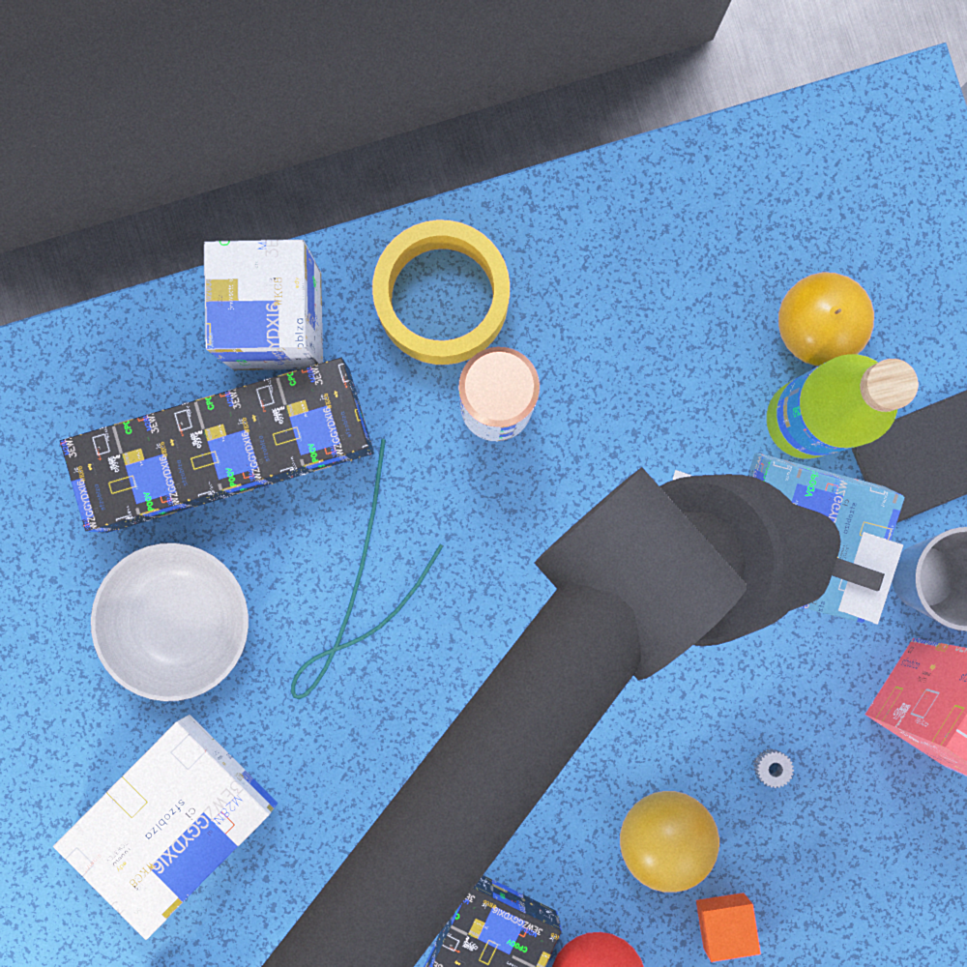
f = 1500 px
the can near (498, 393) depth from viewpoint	0.985 m
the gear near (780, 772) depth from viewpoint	1.095 m
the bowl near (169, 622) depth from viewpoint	1.106 m
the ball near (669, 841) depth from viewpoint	1.036 m
